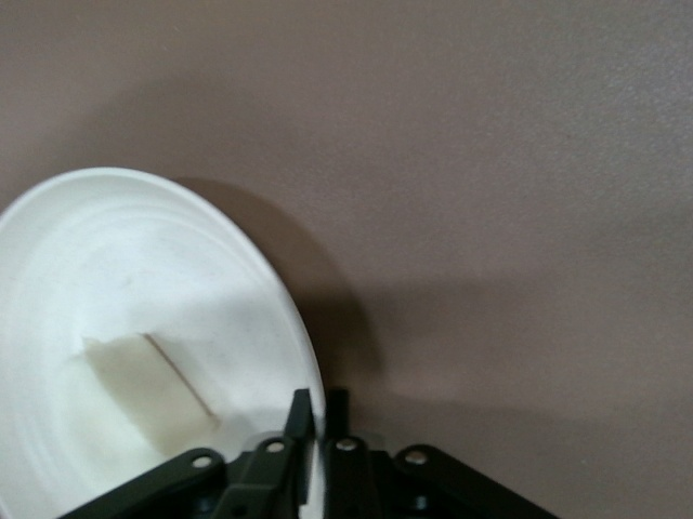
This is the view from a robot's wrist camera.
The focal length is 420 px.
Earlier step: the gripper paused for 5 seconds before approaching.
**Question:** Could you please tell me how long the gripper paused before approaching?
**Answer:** The gripper paused for 5 seconds.

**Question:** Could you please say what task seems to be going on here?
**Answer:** The gripper seems to be grasping the rim of a white dish that holds a pale item, perhaps to move it.

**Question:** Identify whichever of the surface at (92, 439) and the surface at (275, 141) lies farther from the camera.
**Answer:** The surface at (92, 439).

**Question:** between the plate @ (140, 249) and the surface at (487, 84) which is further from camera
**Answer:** The plate @ (140, 249).

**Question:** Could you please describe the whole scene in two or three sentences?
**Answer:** A round white dish sits at the left of the view, with a pale, squarish item that has a thin brown edge resting in it. The black jaws of a gripper are at the dish's rim, near the bottom of the photo. The rest of the view is a plain brownish-grey surface with soft shadows.

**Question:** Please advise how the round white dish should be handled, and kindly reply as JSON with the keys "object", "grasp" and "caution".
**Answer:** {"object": "round white dish", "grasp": "hold the rim between the two jaws", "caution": "keep it level so the pale item does not slide off"}

